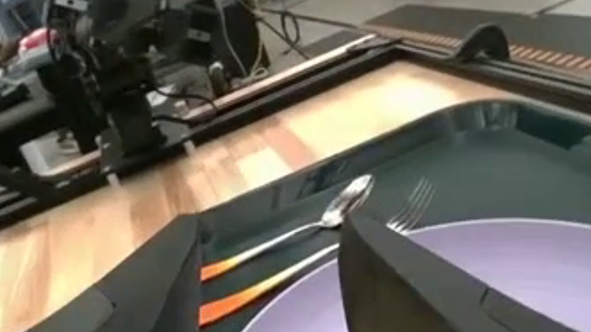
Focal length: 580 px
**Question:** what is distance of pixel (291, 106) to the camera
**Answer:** ~78.0 centimeters

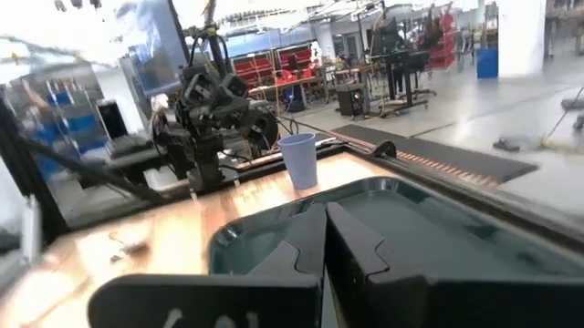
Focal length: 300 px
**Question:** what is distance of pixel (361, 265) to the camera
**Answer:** ~6.3 centimeters

